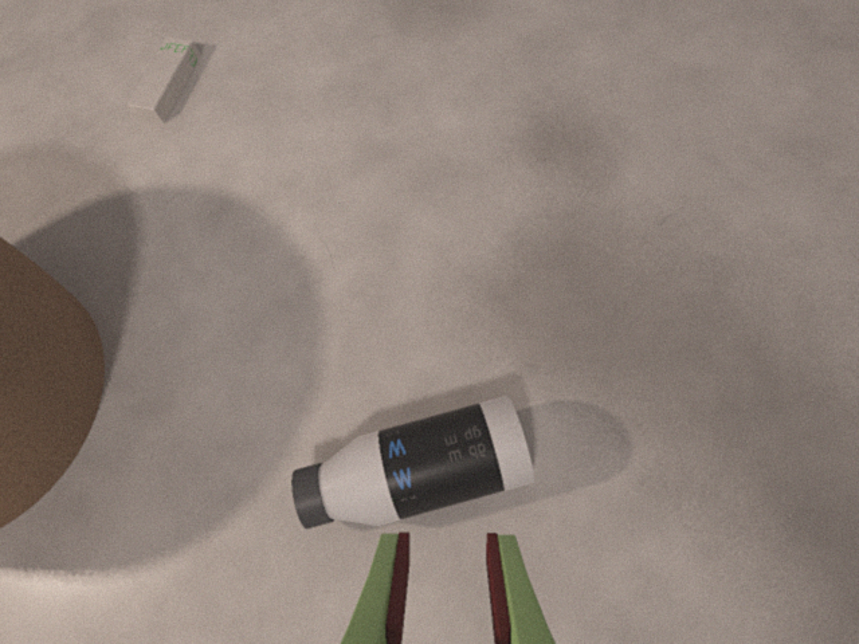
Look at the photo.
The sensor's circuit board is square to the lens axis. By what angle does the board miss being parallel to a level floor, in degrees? about 23°
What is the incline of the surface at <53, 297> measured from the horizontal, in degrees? about 86°
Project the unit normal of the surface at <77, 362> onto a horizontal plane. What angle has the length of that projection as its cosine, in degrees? about 6°
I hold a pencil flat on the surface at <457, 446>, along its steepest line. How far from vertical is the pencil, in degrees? about 88°
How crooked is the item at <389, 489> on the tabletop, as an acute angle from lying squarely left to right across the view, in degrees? about 15°
